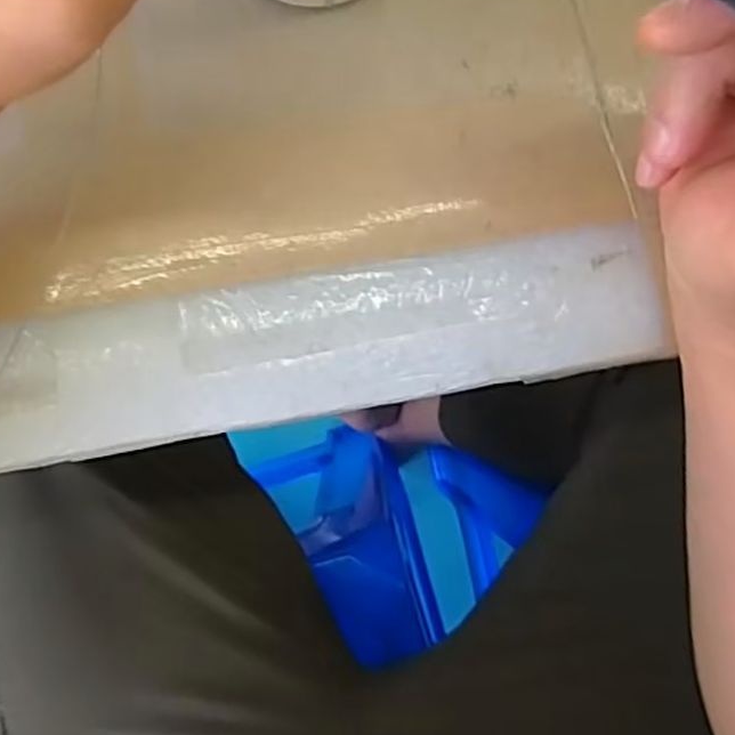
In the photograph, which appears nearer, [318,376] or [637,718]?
[318,376]

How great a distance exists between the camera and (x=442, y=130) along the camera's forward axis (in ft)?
0.886

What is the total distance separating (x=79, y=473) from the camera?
432 mm

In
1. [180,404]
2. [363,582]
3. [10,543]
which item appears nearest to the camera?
[180,404]

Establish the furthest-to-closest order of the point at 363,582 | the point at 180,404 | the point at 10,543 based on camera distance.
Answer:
the point at 363,582 > the point at 10,543 > the point at 180,404

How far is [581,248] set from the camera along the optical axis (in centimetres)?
27.4

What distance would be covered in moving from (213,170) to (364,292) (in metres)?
0.072

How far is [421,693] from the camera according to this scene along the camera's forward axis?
45.7 centimetres

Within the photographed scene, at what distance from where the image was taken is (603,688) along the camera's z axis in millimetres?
442

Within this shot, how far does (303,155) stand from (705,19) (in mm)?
143

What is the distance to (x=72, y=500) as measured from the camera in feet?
1.409

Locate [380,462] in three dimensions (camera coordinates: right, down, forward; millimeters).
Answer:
(11, 89, 829)

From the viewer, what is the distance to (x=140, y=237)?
262 millimetres

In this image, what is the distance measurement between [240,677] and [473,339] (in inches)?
9.93

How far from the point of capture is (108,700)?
414 millimetres

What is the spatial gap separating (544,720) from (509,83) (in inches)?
13.24

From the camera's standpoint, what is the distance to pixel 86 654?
1.366ft

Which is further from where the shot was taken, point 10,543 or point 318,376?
point 10,543

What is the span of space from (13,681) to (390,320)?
30.1 cm

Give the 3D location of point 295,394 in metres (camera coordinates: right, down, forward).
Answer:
(-0.026, 0.006, 0.269)

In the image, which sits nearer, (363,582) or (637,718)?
(637,718)

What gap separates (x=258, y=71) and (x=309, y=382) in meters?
0.117

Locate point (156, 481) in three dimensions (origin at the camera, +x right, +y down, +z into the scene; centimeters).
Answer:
(-12.4, 6.0, 45.3)
